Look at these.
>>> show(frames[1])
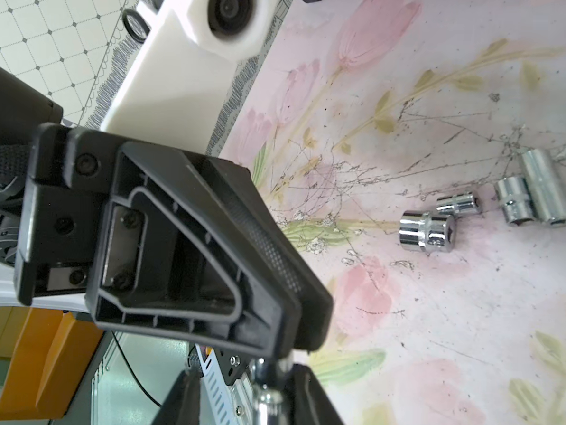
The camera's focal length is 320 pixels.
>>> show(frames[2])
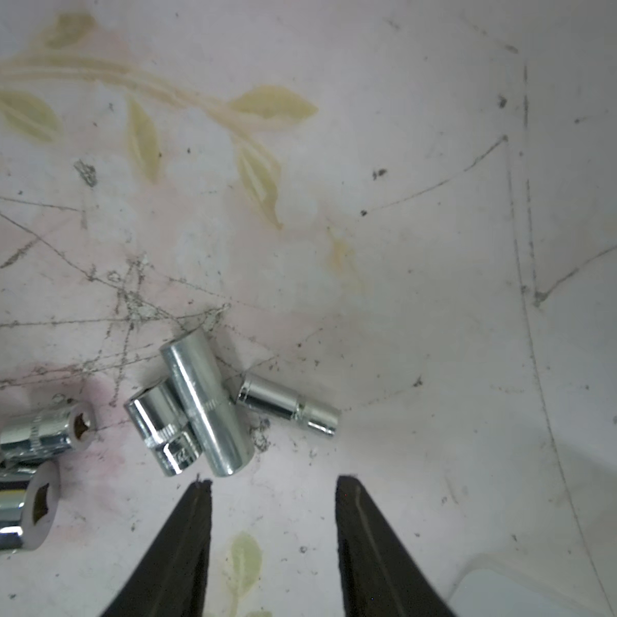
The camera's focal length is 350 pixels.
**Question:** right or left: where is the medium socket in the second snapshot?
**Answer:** left

